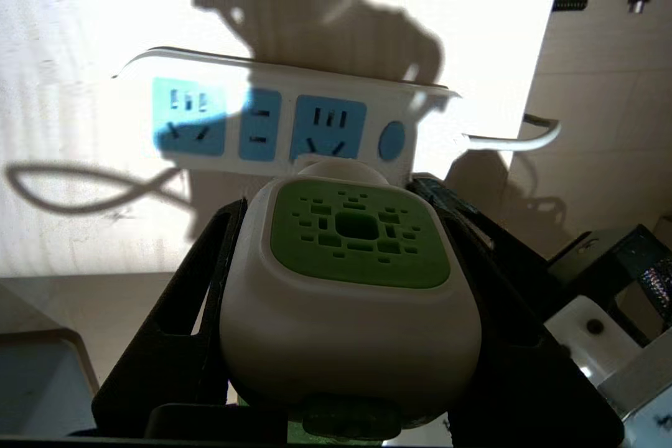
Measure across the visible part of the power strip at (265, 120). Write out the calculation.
True span ≈ 15.3 cm
Edge pixels: (150, 104), (460, 148)
Span in pixels = √((460 − 150)² + (148 − 104)²) = 313 px
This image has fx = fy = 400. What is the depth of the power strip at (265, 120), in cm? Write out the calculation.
Depth = focal length × true span / span in pixels = 400 × 15.3 / 313 = 19.6 cm
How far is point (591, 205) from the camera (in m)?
1.16
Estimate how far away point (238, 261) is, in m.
0.08
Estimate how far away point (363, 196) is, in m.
0.10
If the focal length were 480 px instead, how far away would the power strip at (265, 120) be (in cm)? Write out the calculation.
Depth = focal length × true span / span in pixels = 480 × 15.3 / 313 = 23.5 cm
